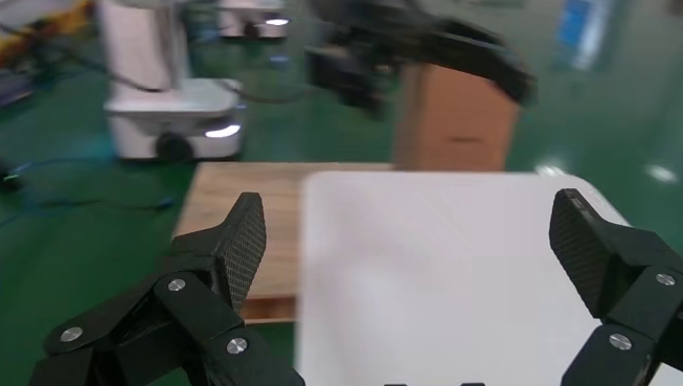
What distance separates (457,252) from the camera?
68.5 cm

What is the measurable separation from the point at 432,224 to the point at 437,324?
197 millimetres

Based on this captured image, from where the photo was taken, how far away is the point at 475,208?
0.768 metres

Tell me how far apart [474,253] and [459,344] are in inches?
6.62

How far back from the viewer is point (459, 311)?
59.6cm

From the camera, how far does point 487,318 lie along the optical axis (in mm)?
586

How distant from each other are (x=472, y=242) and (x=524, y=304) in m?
0.133

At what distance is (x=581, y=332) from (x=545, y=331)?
0.045 meters

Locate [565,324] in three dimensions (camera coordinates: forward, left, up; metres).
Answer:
(0.571, -0.290, -0.171)

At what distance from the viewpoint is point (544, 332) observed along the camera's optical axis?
1.851 feet

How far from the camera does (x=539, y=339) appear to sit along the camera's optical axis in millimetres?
555

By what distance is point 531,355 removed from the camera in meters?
0.539

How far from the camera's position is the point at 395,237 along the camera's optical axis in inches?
28.14

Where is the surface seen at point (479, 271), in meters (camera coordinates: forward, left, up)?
(0.652, -0.201, -0.114)

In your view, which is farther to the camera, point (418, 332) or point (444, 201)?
point (444, 201)

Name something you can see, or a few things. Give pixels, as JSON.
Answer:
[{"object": "brown carton", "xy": [454, 115]}]
